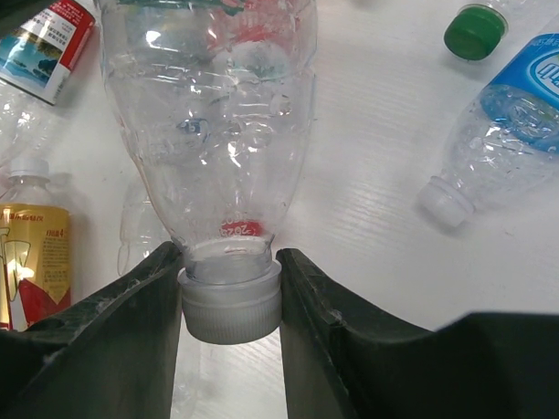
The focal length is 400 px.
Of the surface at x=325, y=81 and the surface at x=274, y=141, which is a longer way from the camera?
That's the surface at x=325, y=81.

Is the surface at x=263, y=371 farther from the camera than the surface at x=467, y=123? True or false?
True.

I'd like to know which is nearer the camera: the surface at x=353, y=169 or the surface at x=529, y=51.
It's the surface at x=529, y=51.

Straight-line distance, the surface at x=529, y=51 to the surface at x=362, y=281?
That's roughly 6.9 in.

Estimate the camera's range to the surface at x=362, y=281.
Approximately 11.5 in.

